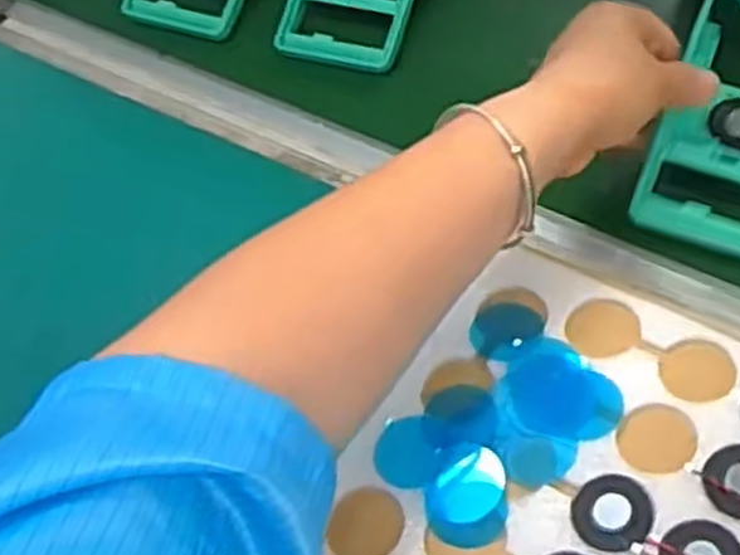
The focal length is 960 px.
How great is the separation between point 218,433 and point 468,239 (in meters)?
0.138

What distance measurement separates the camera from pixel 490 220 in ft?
1.288

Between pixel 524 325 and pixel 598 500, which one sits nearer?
pixel 598 500

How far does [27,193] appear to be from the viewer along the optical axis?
950mm

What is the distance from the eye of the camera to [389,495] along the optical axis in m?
0.419

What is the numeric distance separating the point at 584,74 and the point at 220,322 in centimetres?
19.6

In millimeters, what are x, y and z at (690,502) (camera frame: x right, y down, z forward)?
(134, 94, 382)

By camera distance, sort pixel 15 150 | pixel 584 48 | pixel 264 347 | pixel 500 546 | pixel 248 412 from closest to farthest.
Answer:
pixel 248 412 → pixel 264 347 → pixel 500 546 → pixel 584 48 → pixel 15 150

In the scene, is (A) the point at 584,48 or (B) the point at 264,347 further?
(A) the point at 584,48

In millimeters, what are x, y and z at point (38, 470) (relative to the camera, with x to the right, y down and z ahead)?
(-90, 54, 281)

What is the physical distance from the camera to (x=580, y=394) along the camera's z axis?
0.422 metres

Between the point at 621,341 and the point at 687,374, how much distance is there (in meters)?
0.035

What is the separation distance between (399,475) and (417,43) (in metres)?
0.335

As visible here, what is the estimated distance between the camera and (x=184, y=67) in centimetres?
70.3

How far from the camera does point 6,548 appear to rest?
268mm

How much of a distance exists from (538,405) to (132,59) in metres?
0.421

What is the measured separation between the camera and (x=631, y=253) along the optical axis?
0.527 metres

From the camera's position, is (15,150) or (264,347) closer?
(264,347)

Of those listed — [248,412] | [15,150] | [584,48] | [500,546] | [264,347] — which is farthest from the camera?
[15,150]

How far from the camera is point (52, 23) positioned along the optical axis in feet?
2.462

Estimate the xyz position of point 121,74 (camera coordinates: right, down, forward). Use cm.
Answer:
(-16.0, -13.2, 68.4)

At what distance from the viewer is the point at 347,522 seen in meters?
0.418

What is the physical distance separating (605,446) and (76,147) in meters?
0.679
